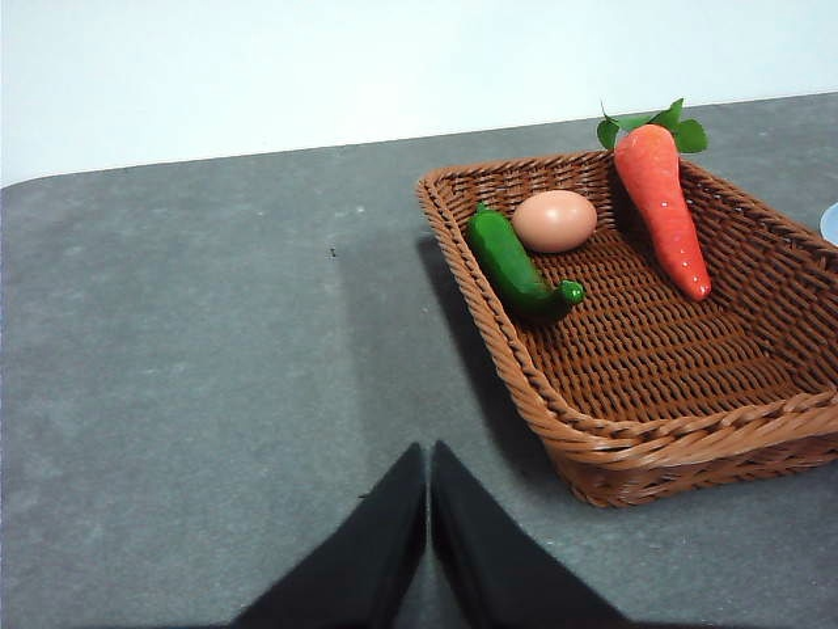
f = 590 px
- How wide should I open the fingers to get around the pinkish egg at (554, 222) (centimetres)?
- 6.0 cm.
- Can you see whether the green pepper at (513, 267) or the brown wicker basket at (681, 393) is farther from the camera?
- The green pepper.
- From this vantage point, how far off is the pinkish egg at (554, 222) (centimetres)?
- 40.5 cm.
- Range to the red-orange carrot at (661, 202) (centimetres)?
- 38.8 cm.
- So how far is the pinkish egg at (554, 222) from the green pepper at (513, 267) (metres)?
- 0.066 m.
